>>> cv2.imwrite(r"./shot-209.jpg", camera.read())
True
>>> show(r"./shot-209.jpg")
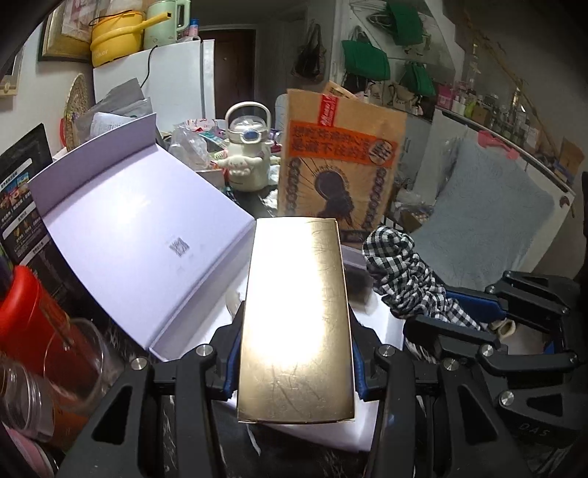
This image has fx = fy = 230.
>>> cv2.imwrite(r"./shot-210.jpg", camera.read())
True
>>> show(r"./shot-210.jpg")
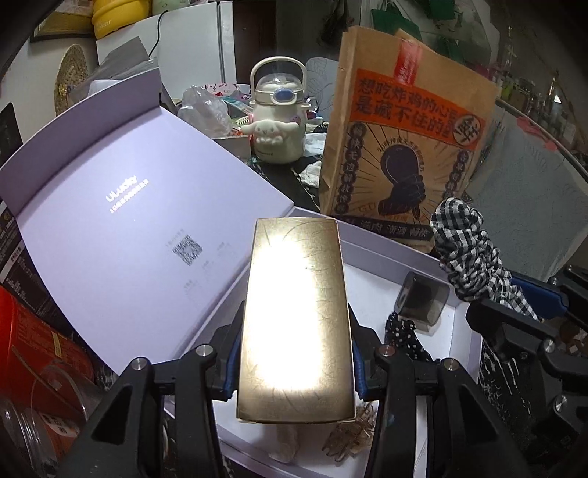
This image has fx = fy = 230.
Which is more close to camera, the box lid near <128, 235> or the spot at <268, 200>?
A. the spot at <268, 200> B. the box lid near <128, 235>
B.

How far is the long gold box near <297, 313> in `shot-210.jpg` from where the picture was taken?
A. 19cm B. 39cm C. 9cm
C.

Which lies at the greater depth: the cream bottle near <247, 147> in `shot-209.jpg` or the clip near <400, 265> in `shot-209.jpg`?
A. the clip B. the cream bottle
B.

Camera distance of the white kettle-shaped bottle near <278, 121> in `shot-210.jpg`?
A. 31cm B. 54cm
A.

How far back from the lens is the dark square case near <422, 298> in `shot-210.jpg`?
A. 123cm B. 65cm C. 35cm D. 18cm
D.

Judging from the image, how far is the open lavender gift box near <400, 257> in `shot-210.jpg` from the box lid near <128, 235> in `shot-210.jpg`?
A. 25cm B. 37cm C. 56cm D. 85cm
A.

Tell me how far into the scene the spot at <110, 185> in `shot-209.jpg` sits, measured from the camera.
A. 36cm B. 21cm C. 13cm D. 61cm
B.

